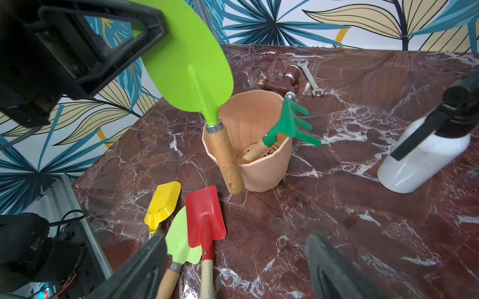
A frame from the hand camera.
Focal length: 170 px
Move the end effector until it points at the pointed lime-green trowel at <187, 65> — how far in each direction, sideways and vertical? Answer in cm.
Left 4.2 centimetres; up 8.2 centimetres
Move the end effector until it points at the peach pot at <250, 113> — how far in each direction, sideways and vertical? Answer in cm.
Right 2.4 centimetres; up 0.3 centimetres
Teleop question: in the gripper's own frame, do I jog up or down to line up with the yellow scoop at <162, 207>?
Down
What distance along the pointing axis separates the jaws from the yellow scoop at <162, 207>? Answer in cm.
About 18.1 centimetres
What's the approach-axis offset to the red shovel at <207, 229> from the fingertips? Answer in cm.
About 14.2 centimetres
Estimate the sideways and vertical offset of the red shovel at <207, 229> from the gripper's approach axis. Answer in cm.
Left 5.2 centimetres; down 16.7 centimetres
